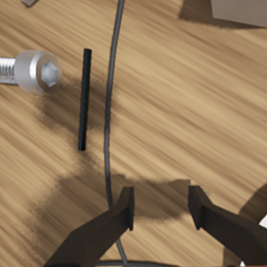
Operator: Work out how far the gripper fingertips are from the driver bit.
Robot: 3.6 inches.
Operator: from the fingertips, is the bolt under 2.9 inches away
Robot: No.
